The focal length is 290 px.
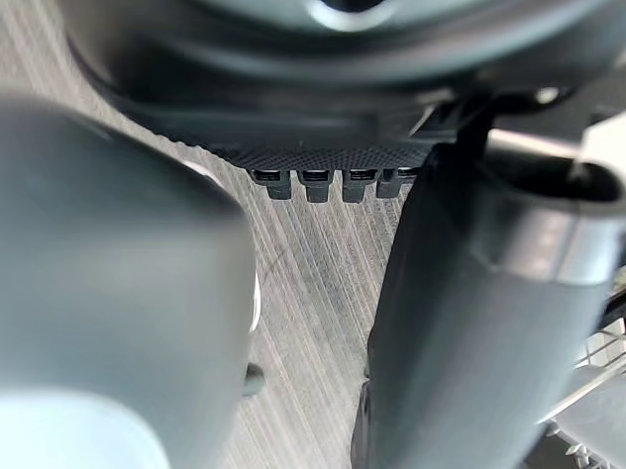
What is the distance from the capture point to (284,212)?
25.89 inches

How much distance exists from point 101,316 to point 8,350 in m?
0.04

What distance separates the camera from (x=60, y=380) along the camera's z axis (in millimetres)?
102

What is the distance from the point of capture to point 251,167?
3.53 inches

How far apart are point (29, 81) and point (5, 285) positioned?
665 millimetres

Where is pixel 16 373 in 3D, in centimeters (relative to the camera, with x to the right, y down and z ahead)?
(-9.1, 4.3, 9.0)

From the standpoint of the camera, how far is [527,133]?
0.04m

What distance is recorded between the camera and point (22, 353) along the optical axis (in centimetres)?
9.4

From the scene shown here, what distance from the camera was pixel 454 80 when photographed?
4.2 centimetres

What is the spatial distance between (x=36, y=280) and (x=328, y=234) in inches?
23.22

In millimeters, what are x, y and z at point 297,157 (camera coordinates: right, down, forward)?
(-3, -19, 73)

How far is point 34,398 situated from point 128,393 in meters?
0.05

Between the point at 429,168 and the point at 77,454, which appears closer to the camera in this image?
the point at 429,168

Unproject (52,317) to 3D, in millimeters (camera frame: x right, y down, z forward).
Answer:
(-94, 30, 108)

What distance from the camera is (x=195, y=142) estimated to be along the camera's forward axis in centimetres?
6.9

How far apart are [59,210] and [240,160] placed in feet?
0.35

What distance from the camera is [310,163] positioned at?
0.255 ft

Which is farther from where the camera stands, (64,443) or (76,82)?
(76,82)

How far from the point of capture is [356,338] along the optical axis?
70.9 cm

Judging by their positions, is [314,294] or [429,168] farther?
[314,294]

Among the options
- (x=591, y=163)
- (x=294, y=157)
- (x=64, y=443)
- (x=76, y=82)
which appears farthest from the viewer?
(x=76, y=82)

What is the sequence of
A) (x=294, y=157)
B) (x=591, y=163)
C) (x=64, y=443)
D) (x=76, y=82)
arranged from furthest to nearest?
(x=76, y=82)
(x=64, y=443)
(x=294, y=157)
(x=591, y=163)

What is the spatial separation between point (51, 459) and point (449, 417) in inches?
4.71
